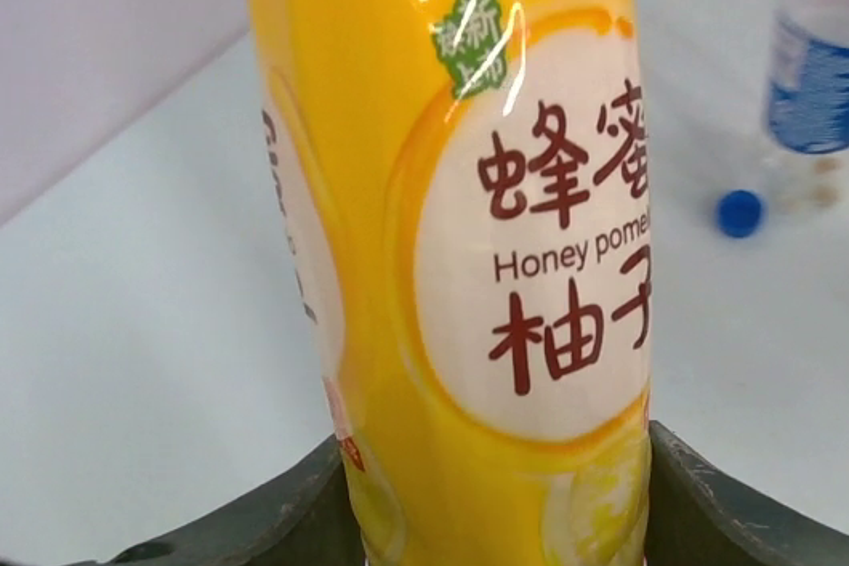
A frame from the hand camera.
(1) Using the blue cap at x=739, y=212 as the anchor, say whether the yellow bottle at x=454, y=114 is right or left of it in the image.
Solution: Left
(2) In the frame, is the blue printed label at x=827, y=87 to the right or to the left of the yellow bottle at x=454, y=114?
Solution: Right
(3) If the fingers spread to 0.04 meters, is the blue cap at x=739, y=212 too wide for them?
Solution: No
